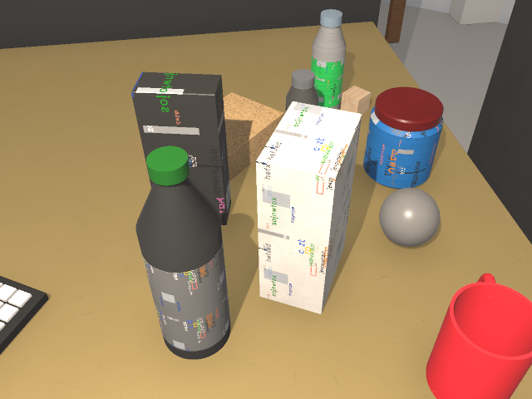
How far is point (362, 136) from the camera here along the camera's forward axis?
760mm

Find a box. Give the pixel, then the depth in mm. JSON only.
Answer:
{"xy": [305, 203], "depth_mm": 437}

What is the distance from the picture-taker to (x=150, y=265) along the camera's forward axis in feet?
1.362

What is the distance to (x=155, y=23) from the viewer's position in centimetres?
99.1

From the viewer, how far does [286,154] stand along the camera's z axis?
0.431 meters

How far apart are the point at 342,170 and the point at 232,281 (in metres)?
0.200

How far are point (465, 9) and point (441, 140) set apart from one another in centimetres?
236.5

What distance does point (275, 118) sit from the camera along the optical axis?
2.368 ft

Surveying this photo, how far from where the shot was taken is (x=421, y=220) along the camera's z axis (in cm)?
55.5

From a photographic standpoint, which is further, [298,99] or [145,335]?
[298,99]

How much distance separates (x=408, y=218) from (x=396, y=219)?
0.044ft

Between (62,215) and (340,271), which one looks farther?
(62,215)

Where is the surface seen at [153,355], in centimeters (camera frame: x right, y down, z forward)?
(-10.9, 15.0, 49.9)

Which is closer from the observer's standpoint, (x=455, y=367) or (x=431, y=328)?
(x=455, y=367)

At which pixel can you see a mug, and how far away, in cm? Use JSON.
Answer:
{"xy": [490, 329], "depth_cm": 47.0}

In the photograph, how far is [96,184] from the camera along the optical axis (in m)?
0.686

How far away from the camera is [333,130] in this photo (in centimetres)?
45.5

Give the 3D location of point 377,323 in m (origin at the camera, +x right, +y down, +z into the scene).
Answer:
(0.113, 0.125, 0.523)

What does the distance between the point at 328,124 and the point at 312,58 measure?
32.4cm
